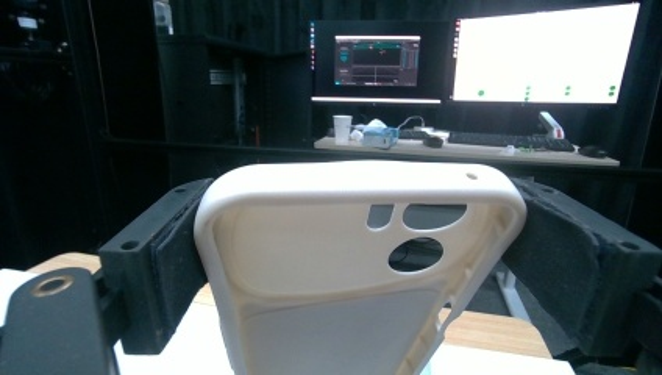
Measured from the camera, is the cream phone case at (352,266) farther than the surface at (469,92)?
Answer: no
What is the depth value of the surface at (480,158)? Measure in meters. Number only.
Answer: 1.06
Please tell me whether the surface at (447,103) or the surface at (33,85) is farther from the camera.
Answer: surface at (447,103)
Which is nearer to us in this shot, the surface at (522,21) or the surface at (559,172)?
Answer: surface at (559,172)
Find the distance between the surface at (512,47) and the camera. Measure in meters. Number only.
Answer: 1.34
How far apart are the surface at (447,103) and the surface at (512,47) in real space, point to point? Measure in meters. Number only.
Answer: 0.33
